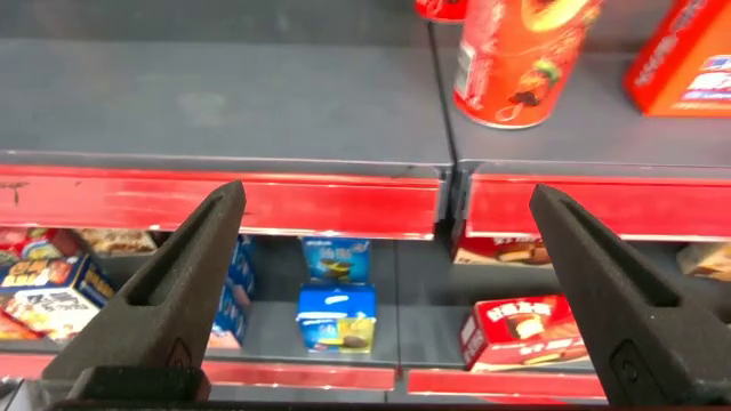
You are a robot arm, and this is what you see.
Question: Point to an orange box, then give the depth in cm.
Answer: (x=685, y=51), 22.0 cm

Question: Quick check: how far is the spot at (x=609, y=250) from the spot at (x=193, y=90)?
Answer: Estimated: 27.3 cm.

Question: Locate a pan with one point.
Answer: I can't spot any pan.

